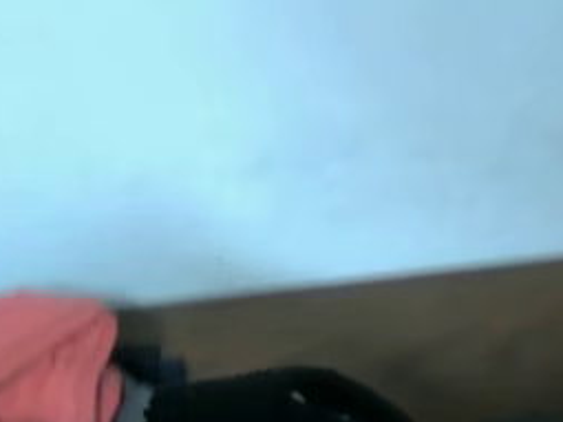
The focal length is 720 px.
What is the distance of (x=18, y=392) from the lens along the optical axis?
1.503ft

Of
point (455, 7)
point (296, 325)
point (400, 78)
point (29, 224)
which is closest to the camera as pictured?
point (455, 7)

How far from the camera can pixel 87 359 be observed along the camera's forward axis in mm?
468

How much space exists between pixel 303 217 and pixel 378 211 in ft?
0.21

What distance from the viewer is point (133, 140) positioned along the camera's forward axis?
0.54 metres

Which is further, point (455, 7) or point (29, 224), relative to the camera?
point (29, 224)

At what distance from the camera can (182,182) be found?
1.873 ft

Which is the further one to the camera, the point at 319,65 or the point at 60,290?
the point at 60,290

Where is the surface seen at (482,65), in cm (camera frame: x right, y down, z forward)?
(14.6, -10.5, 51.9)

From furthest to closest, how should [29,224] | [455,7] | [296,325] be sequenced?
[296,325] → [29,224] → [455,7]

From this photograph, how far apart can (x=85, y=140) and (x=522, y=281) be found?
39.7 cm

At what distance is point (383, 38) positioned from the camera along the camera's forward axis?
0.50 meters

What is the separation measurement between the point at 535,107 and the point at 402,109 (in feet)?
0.34

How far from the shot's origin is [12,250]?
60.7 centimetres

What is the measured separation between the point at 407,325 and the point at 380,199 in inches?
4.56

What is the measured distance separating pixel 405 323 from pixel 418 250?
6.8 centimetres

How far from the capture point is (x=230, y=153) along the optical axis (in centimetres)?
55.6

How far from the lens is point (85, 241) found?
0.61 meters

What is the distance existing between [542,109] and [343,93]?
0.516 feet

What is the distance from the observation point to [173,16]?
48.2cm

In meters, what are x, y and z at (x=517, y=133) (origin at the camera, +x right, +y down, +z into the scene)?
(0.187, -0.061, 0.560)

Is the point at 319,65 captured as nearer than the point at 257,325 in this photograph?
Yes

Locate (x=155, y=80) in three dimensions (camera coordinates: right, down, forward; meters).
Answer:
(-0.085, -0.089, 0.513)
